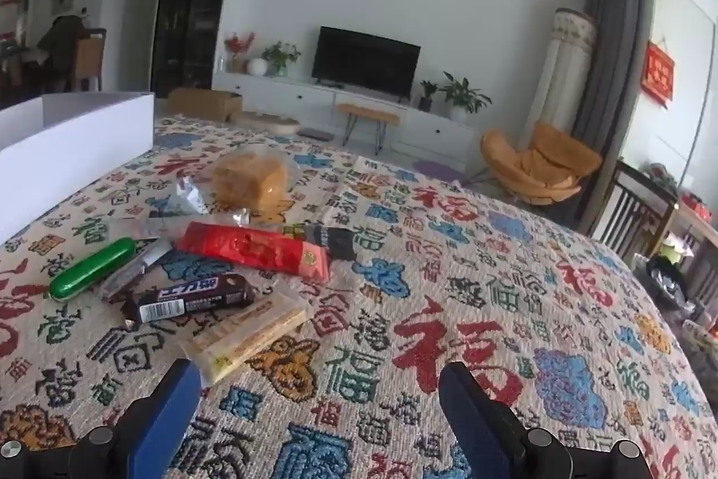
Discarding the one that sits lower in the picture, which of the red pack or the yellow packet at x=224, y=345 is kept?
(A) the yellow packet
(B) the red pack
=> (B)
If the items were listed from top to bottom as they appear in the image, would the red pack come after the yellow packet at x=224, y=345?
(A) no
(B) yes
=> (A)
